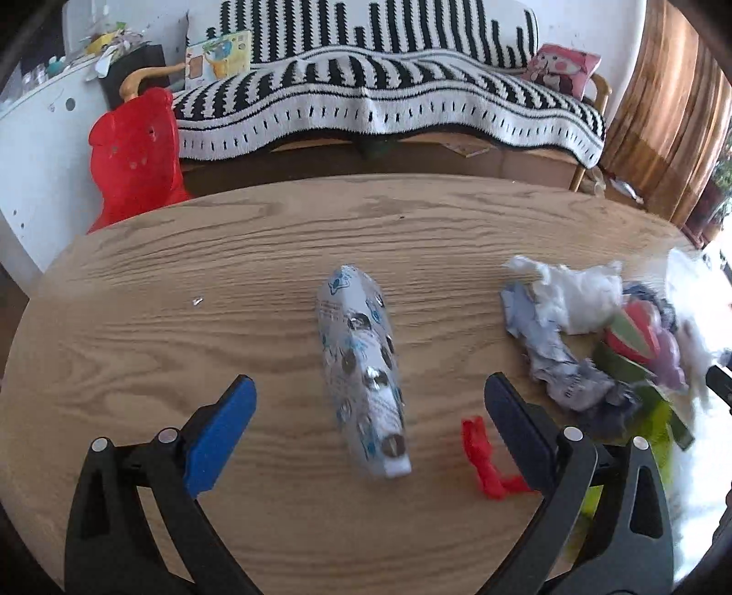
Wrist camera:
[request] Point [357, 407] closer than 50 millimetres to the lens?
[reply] No
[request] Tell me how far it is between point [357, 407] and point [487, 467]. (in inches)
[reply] ~2.9 inches
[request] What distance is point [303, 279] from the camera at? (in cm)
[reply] ~18.5 centimetres
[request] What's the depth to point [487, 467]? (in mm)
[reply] ~111 millimetres
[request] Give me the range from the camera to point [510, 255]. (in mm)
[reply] ~201 millimetres
